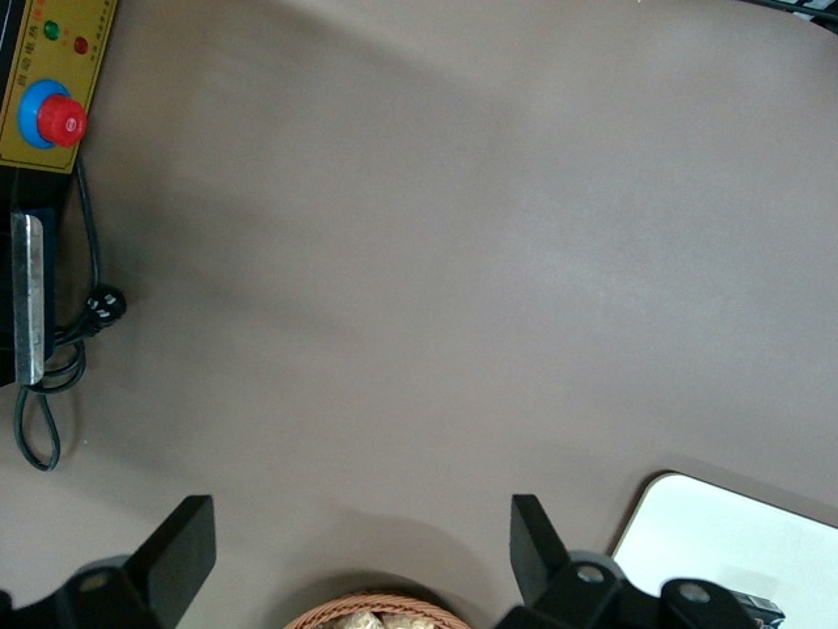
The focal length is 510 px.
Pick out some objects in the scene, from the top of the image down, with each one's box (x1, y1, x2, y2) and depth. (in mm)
yellow black control box: [0, 0, 117, 173], 412 mm
black power cable: [14, 156, 127, 472], 494 mm

